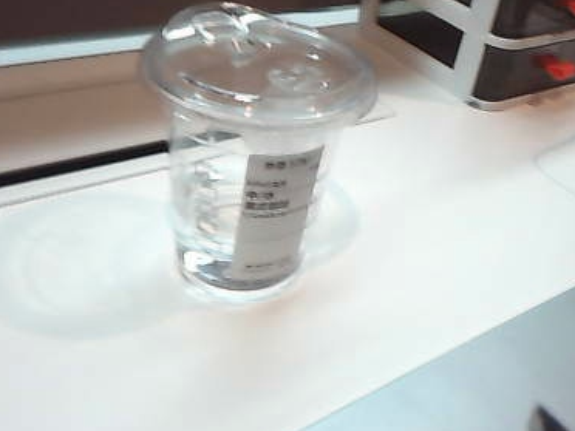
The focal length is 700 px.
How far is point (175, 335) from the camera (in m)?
0.293
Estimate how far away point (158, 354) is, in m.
0.283
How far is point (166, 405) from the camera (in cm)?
26.3
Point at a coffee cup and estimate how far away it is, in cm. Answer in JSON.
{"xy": [255, 147], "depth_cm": 26.3}
